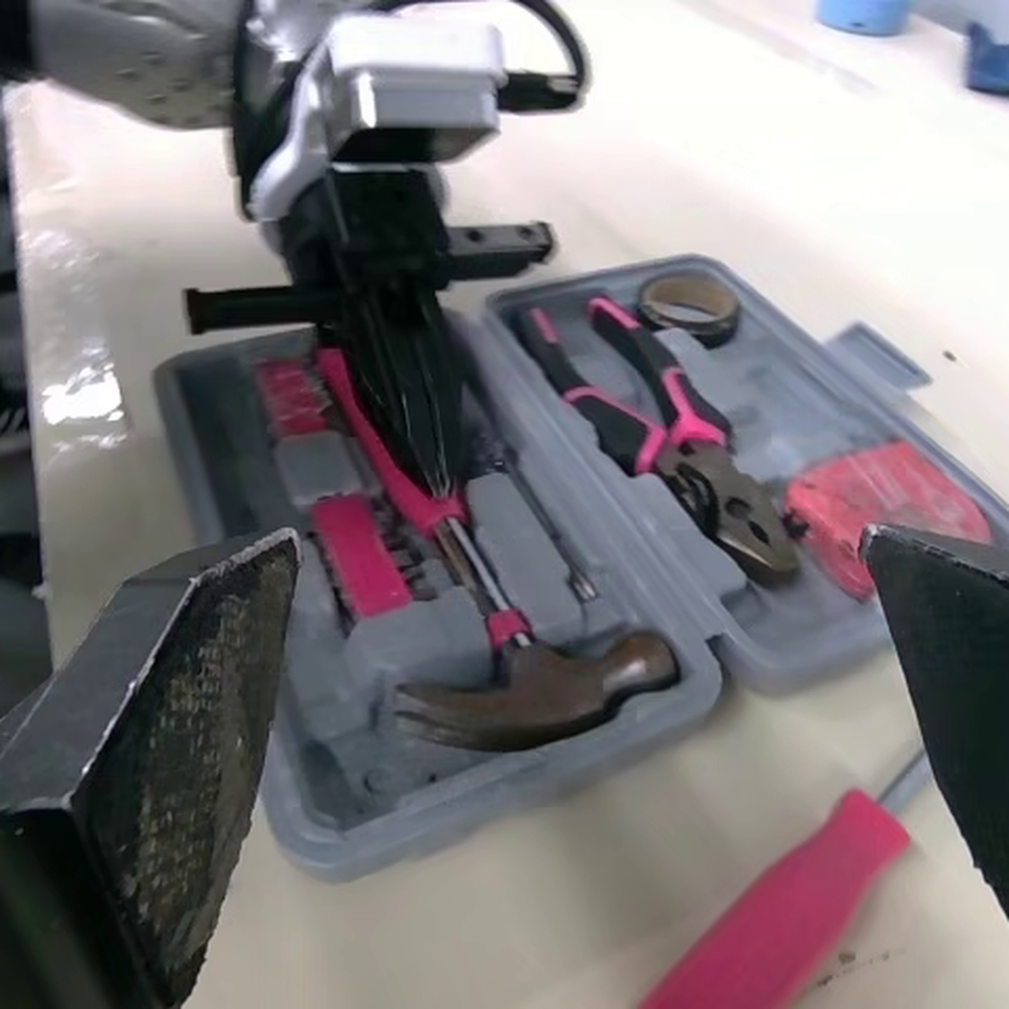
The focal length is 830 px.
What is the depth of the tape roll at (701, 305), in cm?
34.5
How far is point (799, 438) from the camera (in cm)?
29.9
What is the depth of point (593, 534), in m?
0.252
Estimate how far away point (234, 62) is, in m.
0.282
